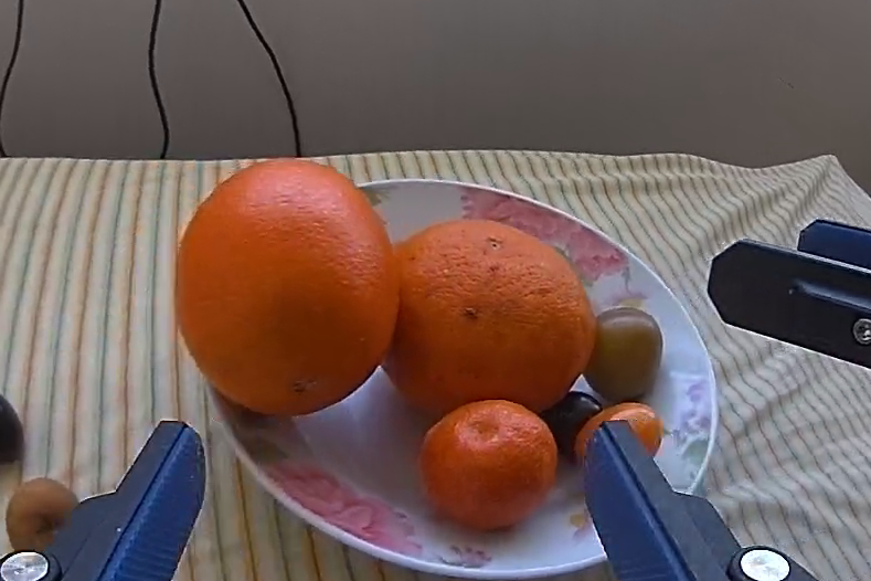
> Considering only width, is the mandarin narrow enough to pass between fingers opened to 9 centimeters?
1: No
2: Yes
2: Yes
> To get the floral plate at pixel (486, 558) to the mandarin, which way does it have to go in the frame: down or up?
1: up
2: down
1: up
